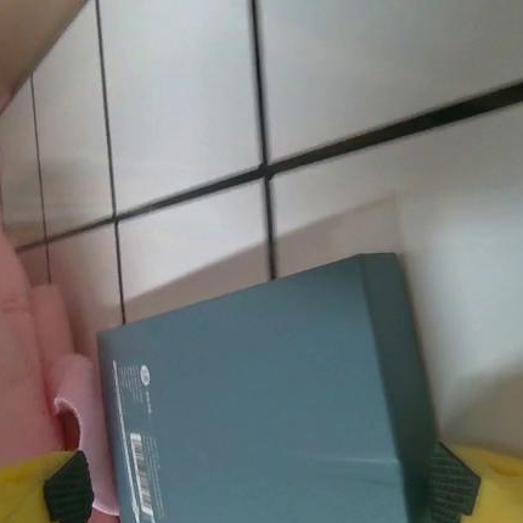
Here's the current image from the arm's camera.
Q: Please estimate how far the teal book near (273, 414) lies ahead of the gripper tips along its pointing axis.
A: 2.2 cm
